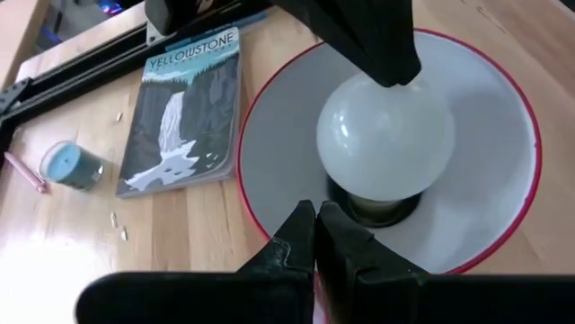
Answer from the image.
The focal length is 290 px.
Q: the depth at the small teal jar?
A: 33.1 cm.
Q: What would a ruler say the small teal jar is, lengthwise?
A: 6.6 cm.
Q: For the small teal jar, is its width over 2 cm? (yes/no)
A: Yes.
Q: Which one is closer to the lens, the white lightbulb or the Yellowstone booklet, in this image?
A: The white lightbulb.
